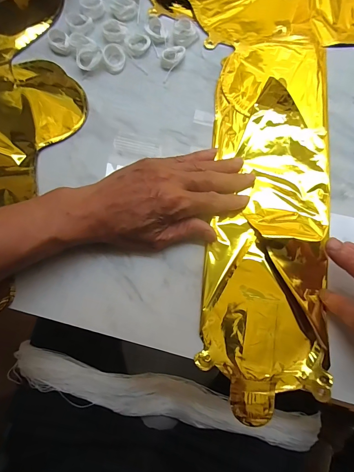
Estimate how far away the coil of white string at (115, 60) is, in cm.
35.3
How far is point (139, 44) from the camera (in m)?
0.355
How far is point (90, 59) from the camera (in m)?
0.342
